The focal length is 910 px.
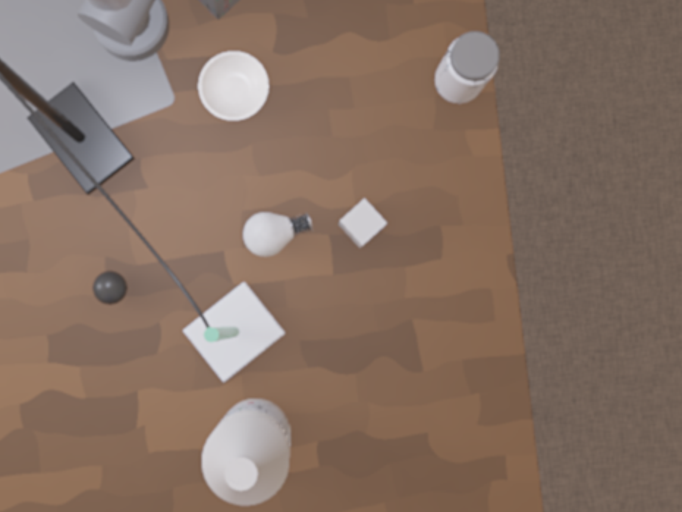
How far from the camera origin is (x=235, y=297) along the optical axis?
3.764 feet

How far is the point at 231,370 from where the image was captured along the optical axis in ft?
3.740

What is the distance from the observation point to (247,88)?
117.9 cm

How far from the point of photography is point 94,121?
1155 mm

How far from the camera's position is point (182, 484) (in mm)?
1142

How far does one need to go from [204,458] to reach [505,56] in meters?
1.247

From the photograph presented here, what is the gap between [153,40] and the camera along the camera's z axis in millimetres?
1146

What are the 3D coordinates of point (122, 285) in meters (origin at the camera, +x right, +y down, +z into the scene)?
(-0.271, 0.037, 1.124)

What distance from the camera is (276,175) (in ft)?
3.860

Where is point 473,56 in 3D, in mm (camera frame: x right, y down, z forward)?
(154, -233, 1081)

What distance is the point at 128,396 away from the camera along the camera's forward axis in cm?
114.6

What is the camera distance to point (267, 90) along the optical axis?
1158 millimetres

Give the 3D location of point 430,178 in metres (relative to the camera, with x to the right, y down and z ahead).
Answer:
(0.115, -0.100, 1.186)
